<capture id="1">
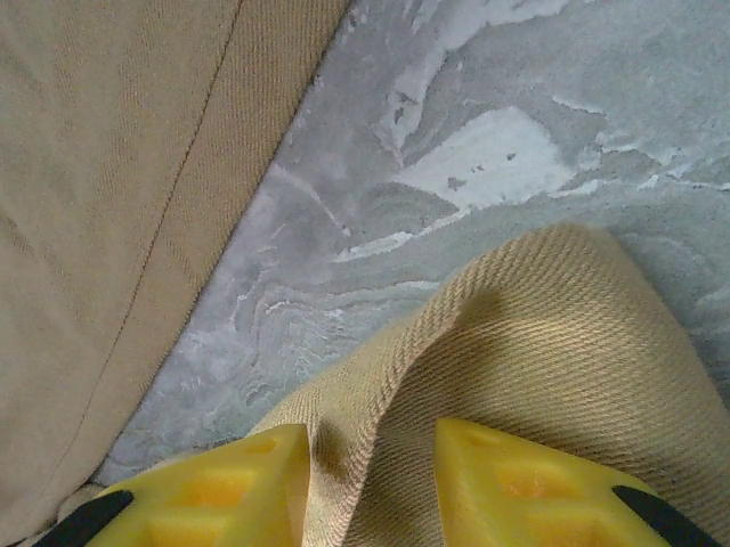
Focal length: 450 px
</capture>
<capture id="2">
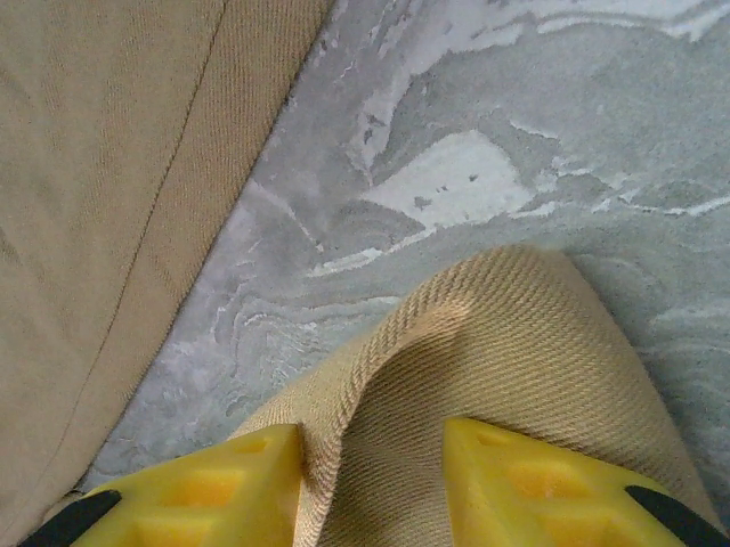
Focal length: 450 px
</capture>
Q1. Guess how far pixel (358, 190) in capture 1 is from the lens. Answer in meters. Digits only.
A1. 0.111

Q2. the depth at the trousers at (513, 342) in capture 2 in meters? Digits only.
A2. 0.078

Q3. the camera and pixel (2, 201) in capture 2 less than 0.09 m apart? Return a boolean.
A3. False

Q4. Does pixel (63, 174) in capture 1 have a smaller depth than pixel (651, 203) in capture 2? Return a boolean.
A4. False

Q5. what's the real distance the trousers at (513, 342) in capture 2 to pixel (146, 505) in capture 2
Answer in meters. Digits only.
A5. 0.062

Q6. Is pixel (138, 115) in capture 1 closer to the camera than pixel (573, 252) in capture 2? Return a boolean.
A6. False

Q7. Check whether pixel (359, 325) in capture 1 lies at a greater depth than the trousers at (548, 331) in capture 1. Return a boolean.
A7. True

